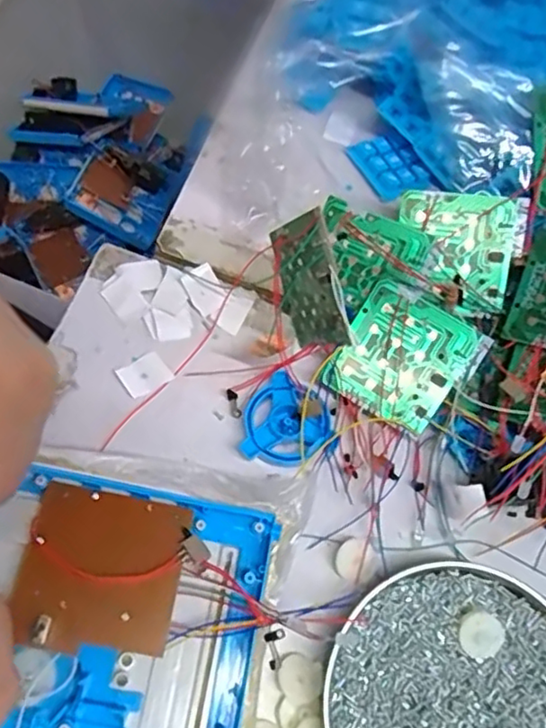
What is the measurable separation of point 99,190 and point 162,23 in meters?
0.36

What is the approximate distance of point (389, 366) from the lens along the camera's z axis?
37.2 centimetres

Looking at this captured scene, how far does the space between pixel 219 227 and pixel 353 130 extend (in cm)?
12.9

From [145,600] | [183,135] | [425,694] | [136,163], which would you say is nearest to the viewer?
[145,600]

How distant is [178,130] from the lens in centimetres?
112.7

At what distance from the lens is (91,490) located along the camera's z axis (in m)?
0.30

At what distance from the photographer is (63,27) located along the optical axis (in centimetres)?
107.0

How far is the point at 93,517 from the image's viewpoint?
0.985 ft

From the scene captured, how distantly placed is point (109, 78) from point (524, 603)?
1094 mm

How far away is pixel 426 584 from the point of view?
330mm

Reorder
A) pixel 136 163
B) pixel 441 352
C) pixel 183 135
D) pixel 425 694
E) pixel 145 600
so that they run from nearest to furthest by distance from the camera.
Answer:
pixel 145 600, pixel 425 694, pixel 441 352, pixel 136 163, pixel 183 135

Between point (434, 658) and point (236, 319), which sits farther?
point (236, 319)

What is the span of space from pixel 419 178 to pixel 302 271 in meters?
0.14

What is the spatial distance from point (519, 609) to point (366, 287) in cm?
19.7

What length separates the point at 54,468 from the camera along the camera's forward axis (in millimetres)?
302

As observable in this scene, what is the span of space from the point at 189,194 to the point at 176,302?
77 mm

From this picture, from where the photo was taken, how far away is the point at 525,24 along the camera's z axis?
1.342ft

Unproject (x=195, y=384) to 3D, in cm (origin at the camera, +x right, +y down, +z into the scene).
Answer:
(-4.7, 1.2, 37.5)

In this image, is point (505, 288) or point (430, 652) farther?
point (505, 288)

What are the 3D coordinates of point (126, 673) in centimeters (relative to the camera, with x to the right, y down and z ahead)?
(-6.7, 14.2, 28.2)

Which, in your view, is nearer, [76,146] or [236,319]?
[236,319]

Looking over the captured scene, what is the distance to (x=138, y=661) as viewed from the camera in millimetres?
286

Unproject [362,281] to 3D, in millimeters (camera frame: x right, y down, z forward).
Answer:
(54, -50, 383)
